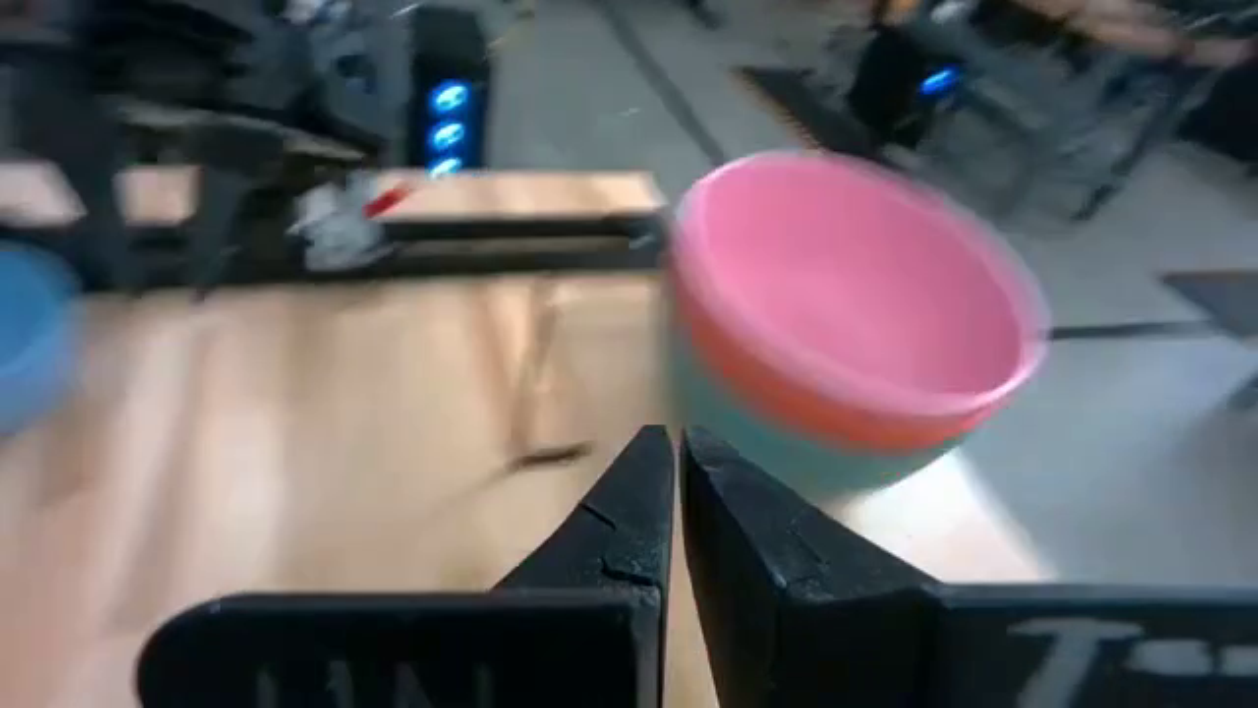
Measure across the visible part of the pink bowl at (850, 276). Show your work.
True span ~ 14.9 cm
Opposite edges: (684, 198), (1030, 372)
Span in the image = sqrt((1030 - 684)**2 + (372 - 198)**2) = 387 px
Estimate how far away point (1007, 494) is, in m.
1.696
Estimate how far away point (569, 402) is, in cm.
50.8
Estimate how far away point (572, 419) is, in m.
0.497
